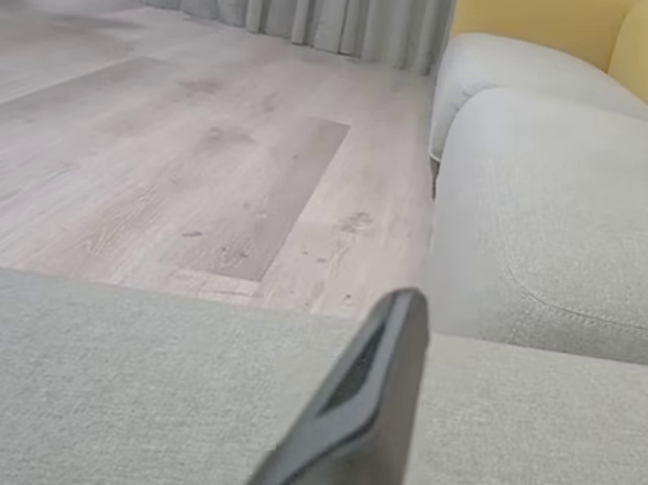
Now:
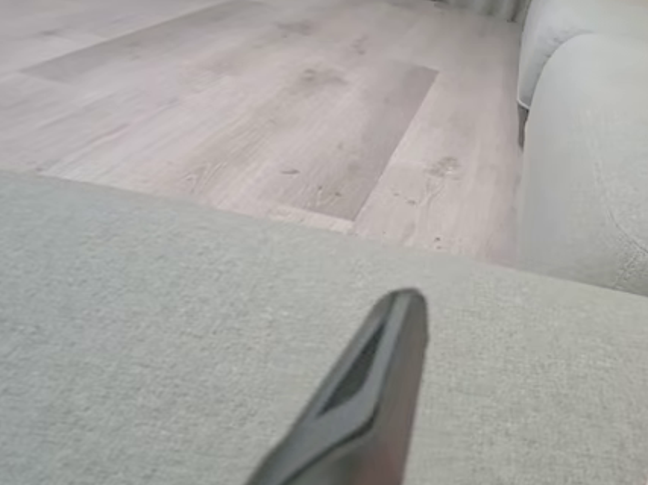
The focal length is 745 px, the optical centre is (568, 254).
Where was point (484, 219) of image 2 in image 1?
[396, 273]
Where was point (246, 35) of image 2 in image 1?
[148, 95]
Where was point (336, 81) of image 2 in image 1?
[242, 139]
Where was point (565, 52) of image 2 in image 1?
[473, 106]
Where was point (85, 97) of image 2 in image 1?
out of view
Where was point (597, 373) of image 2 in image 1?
[471, 429]
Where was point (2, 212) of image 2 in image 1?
out of view
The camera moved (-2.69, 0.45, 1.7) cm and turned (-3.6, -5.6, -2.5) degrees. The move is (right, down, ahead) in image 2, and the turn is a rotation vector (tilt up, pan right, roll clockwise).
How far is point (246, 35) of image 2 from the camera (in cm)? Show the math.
In image 1: (148, 95)
Lens distortion: small
Corrected for the turn = (148, 95) rotated by (3.6, 5.6, 2.5) degrees = (241, 38)
Shift in x = 241 - 246 = -5 px, too small to triangulate
Depth ≈ 205.9 cm
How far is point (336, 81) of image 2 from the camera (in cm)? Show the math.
In image 1: (242, 139)
Lens distortion: small
Corrected for the turn = (242, 139) rotated by (3.6, 5.6, 2.5) degrees = (328, 83)
Shift in x = 328 - 336 = -8 px, too small to triangulate
Depth ≈ 190.9 cm
